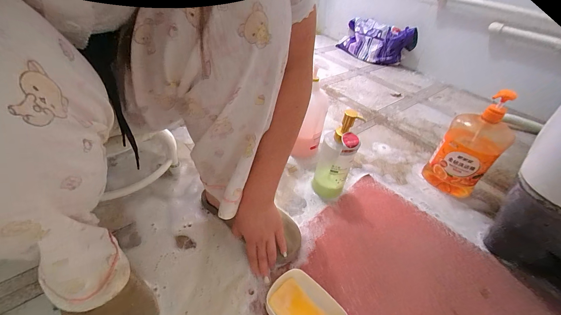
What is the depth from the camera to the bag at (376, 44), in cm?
130.1
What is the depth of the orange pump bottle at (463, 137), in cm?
63.8
